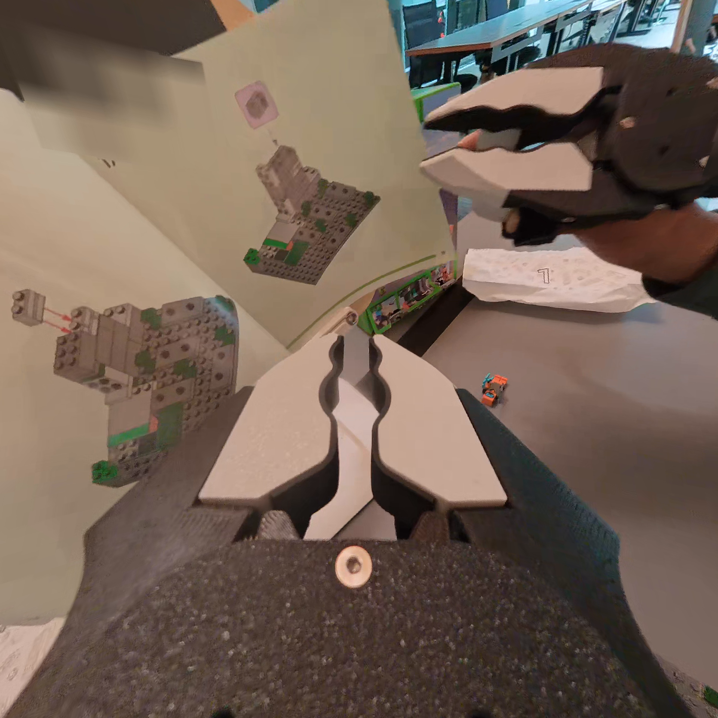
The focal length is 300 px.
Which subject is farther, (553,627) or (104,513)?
(104,513)

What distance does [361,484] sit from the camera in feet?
1.076

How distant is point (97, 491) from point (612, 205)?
0.292m

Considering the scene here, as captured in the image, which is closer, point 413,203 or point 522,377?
point 413,203

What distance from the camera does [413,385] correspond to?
96mm

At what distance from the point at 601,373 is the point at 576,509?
1.321 feet

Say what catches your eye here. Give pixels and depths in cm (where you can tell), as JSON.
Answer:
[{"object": "white paper bag", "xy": [543, 279]}, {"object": "pale green instruction booklet", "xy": [311, 155], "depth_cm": 21.4}, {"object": "grey table", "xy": [582, 447], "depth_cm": 32.1}, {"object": "green lego box", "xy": [404, 303], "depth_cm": 47.3}]

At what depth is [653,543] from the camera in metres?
0.260

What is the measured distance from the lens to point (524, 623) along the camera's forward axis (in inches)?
1.71

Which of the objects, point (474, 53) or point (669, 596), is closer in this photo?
point (669, 596)

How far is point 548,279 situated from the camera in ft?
1.618

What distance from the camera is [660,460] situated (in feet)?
0.986

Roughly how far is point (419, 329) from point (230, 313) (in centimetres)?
35.7

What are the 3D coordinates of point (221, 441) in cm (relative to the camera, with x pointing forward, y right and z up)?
(7.5, -3.4, -2.0)

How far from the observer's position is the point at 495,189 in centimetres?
17.1

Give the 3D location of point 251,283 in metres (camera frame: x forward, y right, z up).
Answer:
(0.205, -0.073, 0.051)

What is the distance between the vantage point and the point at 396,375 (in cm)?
10.1

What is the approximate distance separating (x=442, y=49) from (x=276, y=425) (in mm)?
3383
